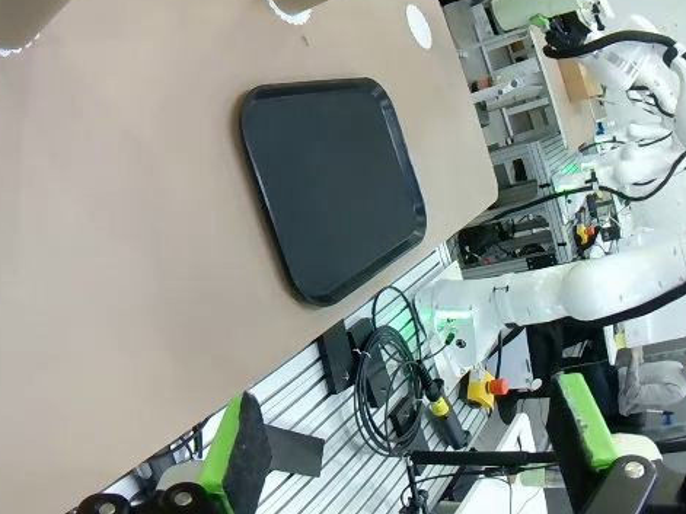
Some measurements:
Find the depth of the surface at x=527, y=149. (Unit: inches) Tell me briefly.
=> From where the picture was taken, the surface at x=527, y=149 is about 94.9 inches away.
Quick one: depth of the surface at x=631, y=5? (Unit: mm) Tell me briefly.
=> From the viewpoint of this photo, the surface at x=631, y=5 is 4013 millimeters away.
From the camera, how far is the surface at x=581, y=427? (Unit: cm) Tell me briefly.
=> The surface at x=581, y=427 sits 10.0 centimeters from the camera.
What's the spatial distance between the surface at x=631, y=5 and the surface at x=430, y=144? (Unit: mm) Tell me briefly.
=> As the crow flies, the surface at x=631, y=5 to the surface at x=430, y=144 is 4539 millimeters.
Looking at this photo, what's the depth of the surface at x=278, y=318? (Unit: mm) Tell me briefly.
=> In this image, the depth of the surface at x=278, y=318 is roughly 557 millimeters.
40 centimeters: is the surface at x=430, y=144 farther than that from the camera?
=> yes
